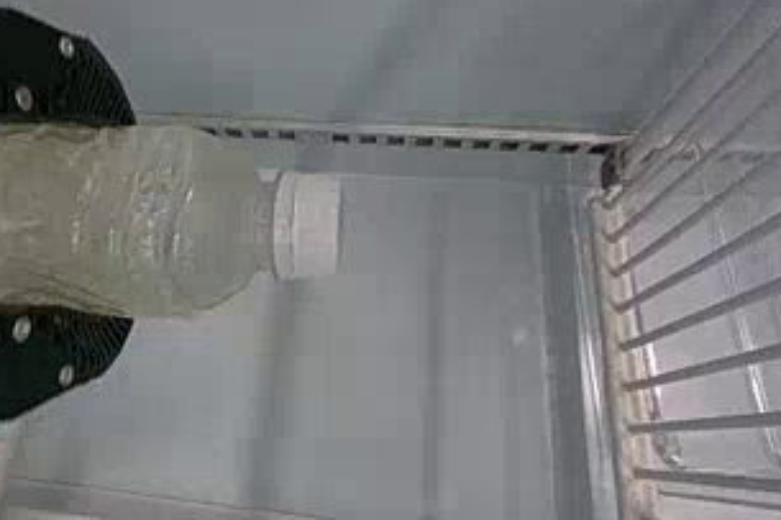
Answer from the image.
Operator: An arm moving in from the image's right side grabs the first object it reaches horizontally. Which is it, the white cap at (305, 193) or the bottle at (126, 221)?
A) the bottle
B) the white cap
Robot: B) the white cap
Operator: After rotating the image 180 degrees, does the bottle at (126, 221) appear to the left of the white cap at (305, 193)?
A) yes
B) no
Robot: B) no
